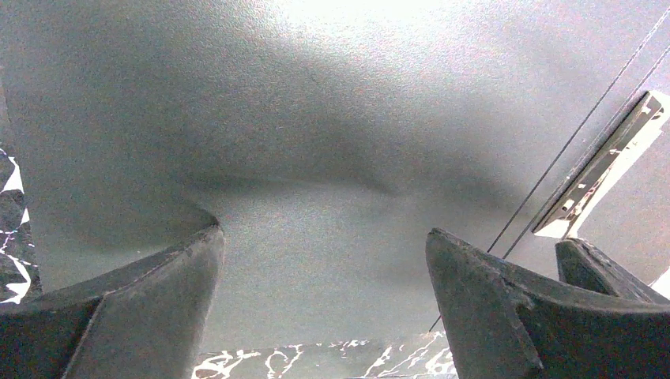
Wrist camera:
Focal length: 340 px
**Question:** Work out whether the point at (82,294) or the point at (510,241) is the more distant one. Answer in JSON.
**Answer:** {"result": "point at (510,241)"}

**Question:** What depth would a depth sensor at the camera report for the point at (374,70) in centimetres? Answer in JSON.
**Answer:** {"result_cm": 12.6}

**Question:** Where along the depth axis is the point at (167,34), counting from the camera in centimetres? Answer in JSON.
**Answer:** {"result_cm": 10.1}

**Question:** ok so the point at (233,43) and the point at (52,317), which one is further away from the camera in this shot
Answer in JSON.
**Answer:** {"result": "point at (233,43)"}

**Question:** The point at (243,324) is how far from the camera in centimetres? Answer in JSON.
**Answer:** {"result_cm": 19.5}

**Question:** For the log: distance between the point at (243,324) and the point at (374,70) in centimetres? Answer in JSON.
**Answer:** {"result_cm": 15.4}

